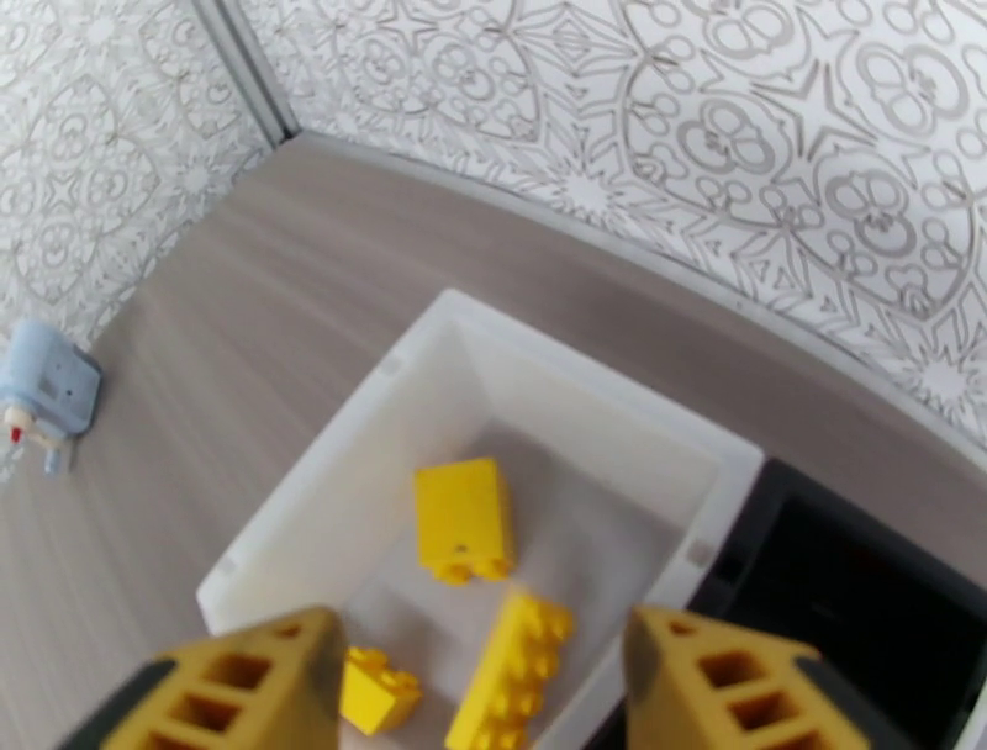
### From the camera's view, which way should the yellow lego at (532, 628) not be slid if it is meant to get closer to the yellow brick at (381, 696) sideways: right or left?
Right

### Sweeping the yellow lego at (532, 628) farther from the yellow brick at (381, 696): fingers go on which side of the yellow lego at (532, 628), left or right, in the camera view?
Left

